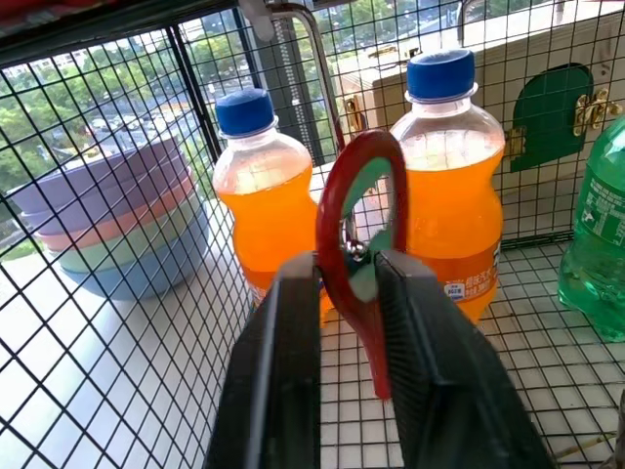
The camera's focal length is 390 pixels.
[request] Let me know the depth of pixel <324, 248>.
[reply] 9 cm
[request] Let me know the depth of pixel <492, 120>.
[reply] 19 cm
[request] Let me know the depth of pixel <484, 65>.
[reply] 30 cm
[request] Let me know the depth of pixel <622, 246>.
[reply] 18 cm
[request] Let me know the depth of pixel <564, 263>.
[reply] 24 cm
